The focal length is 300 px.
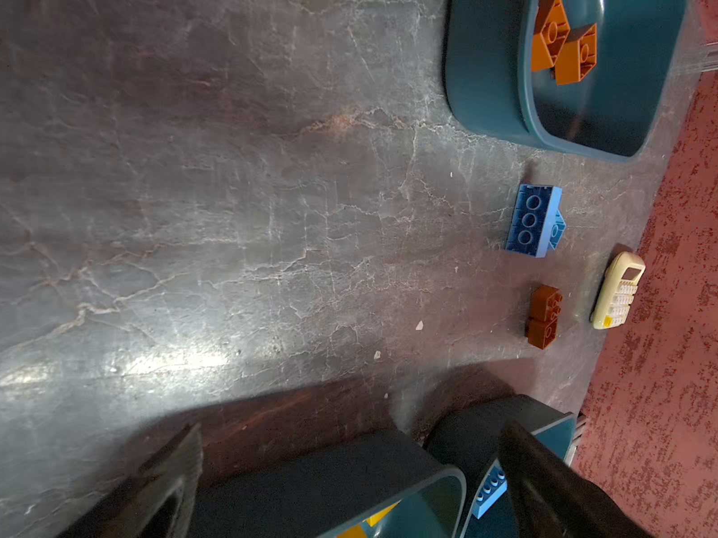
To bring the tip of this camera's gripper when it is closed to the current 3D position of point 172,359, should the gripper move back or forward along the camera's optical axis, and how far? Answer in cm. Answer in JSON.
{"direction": "forward", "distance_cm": 5.9}

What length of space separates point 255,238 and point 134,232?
54 millimetres

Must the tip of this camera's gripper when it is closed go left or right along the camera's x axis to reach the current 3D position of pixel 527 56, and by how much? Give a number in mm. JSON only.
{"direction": "right", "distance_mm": 89}

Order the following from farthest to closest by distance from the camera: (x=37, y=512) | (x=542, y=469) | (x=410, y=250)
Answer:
(x=410, y=250) > (x=37, y=512) > (x=542, y=469)

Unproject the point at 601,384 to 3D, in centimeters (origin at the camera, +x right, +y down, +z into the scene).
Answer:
(55.5, 24.8, 71.1)

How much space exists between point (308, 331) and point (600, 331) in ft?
2.172

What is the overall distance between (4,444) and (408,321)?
9.20 inches

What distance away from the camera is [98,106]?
0.114 m

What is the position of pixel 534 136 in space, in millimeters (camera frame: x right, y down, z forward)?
(104, -74, 182)

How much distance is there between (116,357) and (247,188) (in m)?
0.097

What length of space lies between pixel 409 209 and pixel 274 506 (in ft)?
0.635

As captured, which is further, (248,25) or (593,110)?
(593,110)

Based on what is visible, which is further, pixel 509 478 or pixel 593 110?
pixel 593 110

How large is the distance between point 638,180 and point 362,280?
1.871 feet

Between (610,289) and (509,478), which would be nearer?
(509,478)

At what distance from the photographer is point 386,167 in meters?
0.203

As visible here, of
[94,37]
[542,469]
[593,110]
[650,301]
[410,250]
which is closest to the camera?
[542,469]

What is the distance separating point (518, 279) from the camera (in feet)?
1.164

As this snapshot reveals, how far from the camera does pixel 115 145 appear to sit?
0.120 meters

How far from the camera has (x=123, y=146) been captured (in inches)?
4.79

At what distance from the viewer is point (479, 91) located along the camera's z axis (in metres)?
0.189

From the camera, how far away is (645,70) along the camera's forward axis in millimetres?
291

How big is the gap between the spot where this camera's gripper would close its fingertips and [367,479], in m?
0.129

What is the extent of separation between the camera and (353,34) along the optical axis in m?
0.167

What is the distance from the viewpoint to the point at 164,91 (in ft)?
0.411

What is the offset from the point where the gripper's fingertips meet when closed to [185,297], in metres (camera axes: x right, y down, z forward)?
(-0.084, -0.037, 0.055)

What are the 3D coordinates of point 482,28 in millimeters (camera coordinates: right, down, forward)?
(71, -129, 175)
